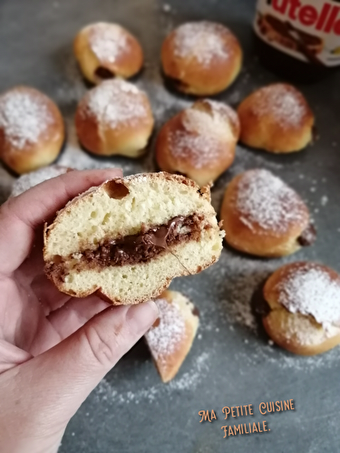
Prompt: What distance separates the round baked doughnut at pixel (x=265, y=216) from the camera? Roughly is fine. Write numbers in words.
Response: four hundred sixteen millimetres

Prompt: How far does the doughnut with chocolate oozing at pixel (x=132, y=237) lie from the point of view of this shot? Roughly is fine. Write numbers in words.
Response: three hundred twenty-two millimetres

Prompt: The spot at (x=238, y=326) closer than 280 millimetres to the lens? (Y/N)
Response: N

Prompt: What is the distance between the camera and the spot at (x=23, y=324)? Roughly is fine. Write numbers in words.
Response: three hundred fifty-three millimetres

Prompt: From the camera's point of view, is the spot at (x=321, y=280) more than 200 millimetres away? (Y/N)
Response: Y

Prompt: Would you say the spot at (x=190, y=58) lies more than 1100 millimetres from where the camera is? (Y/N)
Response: N

